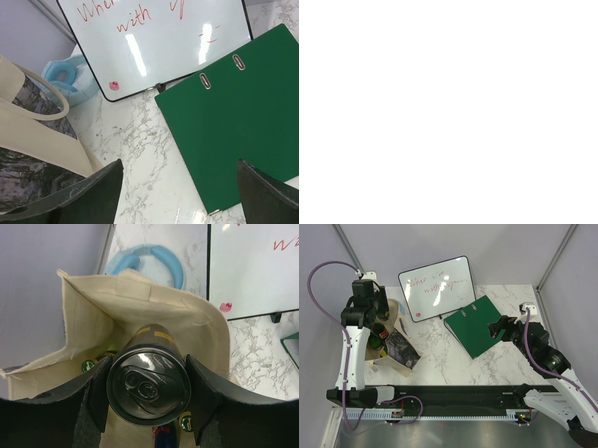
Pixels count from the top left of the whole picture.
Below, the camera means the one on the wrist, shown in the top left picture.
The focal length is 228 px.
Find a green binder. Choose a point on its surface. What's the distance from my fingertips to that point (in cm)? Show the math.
Where the fingertips would meet: at (178, 166), depth ≈ 14.9 cm
Green binder: at (258, 122), depth ≈ 44.3 cm
Ahead = object depth - fingertip depth = 44.3 - 14.9 = 29.4 cm
Right of the fingertips ≈ 15.2 cm
Down from the fingertips ≈ -4.4 cm
Distance = √(ahead² + right² + down²) = √(29.4² + 15.2² + (-4.4)²) = 33.4 cm
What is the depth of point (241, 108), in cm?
45.7
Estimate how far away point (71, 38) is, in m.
0.910
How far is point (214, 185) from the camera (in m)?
0.445
